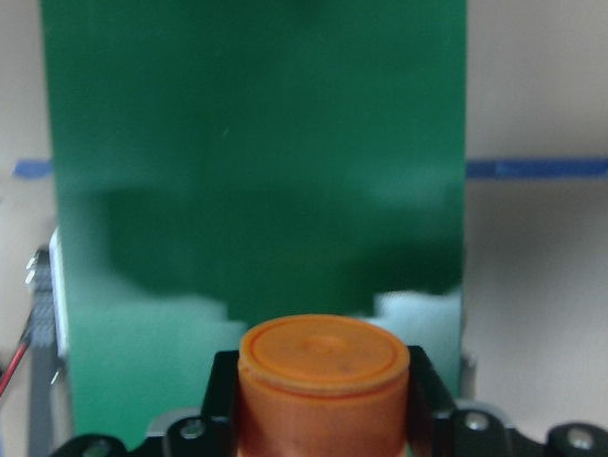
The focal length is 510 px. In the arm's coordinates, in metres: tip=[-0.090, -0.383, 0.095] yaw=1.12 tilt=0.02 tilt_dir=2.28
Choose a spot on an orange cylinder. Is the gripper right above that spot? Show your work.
Orange cylinder: at (324, 379)
Where the gripper would land: (316, 378)
Gap right in the picture ~ 0.000 m
Gap up in the picture ~ 0.016 m
Picture right, in the arm's axes = (cos(yaw), sin(yaw)) = (cos(1.12), sin(1.12)) = (0.436, 0.900)
Picture up, in the arm's axes = (-sin(yaw), cos(yaw)) = (-0.900, 0.436)
Move = gap right * picture right + gap up * picture up = 0.000 * (0.436, 0.900) + 0.016 * (-0.900, 0.436) = (-0.014, 0.007) m
Goal = tip + move = (-0.090, -0.383) + (-0.014, 0.007) = (-0.104, -0.376) m
Distance to move = sqrt((-0.014)**2 + 0.007**2) = 0.016 m
Lined up (within 0.02 m)? 0.016 < 0.02, so yes
